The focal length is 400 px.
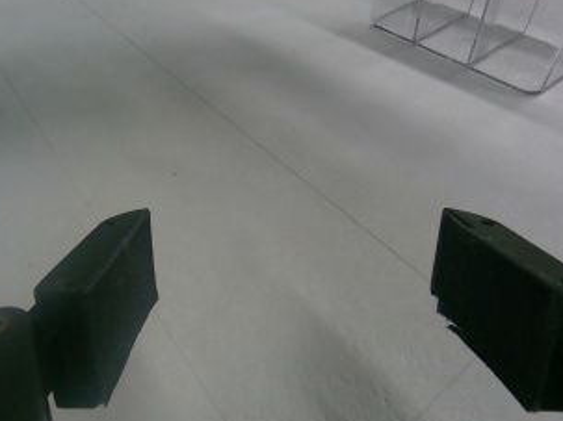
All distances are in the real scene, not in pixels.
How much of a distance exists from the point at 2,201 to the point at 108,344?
17.7 cm

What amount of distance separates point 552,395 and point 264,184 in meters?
0.147

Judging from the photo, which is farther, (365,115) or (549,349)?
(365,115)

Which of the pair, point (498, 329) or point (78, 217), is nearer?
point (498, 329)

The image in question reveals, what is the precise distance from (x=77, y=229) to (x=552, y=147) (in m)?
0.236

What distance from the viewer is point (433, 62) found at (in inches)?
10.25

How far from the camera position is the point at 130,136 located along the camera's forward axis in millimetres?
230

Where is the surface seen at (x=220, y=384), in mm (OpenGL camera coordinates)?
(-22, -61, -140)

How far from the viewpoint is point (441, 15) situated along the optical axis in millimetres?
247

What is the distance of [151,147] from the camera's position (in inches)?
8.80

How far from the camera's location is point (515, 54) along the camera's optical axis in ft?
0.739

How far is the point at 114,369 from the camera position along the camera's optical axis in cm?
7.4

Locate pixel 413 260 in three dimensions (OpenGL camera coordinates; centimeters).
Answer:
(5.4, -2.1, -16.9)

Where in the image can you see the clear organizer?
(482, 32)

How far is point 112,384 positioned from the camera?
72 mm

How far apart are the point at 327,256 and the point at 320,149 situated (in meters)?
0.067

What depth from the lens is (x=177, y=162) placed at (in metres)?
0.214

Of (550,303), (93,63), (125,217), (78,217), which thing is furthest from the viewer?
(93,63)
